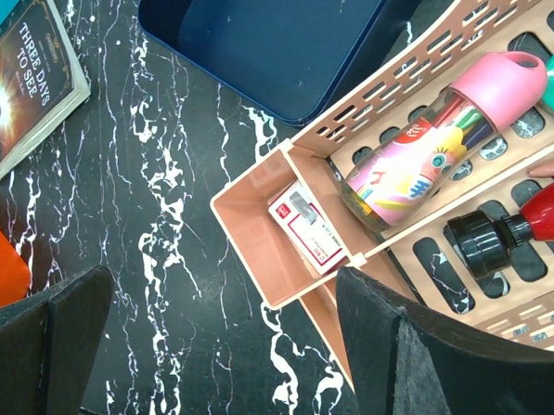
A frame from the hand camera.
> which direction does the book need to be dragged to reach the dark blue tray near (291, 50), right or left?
Right.
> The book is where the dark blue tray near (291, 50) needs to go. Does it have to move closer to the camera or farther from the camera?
Farther.
